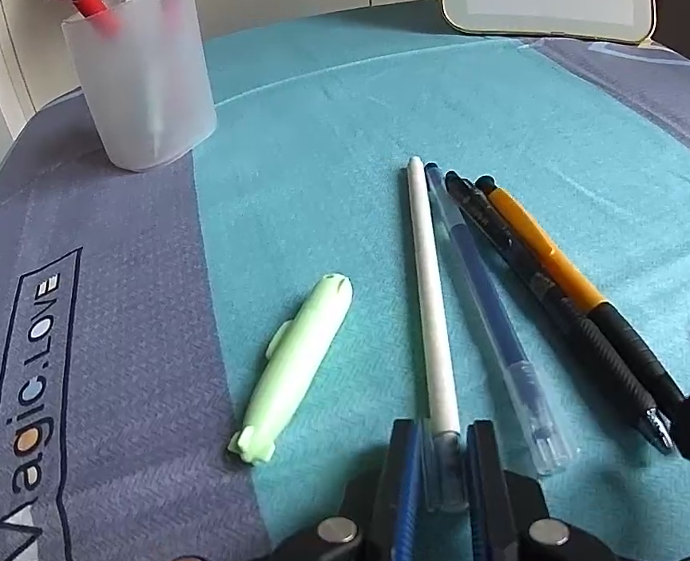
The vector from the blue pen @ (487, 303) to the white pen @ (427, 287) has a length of 0.020 m.
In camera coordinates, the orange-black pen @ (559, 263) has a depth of 0.152 m.
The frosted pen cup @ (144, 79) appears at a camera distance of 0.225 m.
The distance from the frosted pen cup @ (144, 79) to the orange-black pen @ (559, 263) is 0.216 m.
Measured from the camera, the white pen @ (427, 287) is 0.156 m away.
